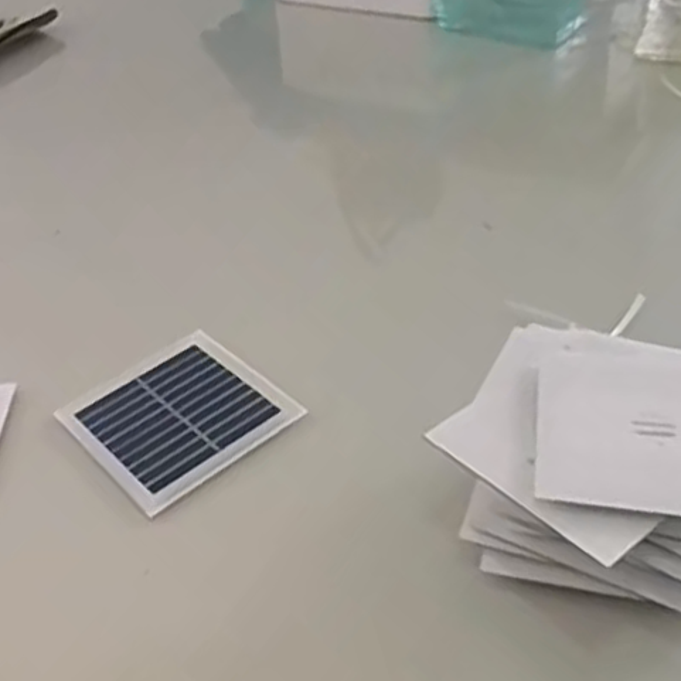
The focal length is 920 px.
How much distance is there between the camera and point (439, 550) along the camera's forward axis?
0.39 meters

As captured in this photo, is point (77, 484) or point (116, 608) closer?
point (116, 608)

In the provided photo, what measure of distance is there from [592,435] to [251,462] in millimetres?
158

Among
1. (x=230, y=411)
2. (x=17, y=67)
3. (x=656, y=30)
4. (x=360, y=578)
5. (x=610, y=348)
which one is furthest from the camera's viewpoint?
(x=17, y=67)

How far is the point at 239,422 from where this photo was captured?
462mm

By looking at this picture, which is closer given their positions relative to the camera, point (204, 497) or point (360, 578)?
point (360, 578)

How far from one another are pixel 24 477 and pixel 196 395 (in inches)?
3.72

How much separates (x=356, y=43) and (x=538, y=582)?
26.88 inches

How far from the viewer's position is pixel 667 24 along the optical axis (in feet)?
2.44

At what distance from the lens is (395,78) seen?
3.003ft

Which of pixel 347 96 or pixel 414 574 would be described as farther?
pixel 347 96

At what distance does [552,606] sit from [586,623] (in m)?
0.01

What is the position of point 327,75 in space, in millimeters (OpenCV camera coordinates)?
(-13, -280, 954)

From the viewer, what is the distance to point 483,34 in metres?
0.85

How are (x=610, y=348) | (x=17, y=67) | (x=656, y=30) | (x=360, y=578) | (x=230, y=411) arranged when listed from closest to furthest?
(x=360, y=578) < (x=610, y=348) < (x=230, y=411) < (x=656, y=30) < (x=17, y=67)

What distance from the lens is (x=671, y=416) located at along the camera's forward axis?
378 millimetres

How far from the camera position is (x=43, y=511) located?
0.42 meters

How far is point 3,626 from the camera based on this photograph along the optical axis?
37.9 cm

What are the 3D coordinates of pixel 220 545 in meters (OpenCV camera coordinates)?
(-0.053, 0.089, 0.402)

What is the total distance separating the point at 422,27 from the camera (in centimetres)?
88.4

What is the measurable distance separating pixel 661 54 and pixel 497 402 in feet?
1.58

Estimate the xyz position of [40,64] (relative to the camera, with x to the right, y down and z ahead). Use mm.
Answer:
(-313, -288, 920)

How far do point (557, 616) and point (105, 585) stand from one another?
0.18 m
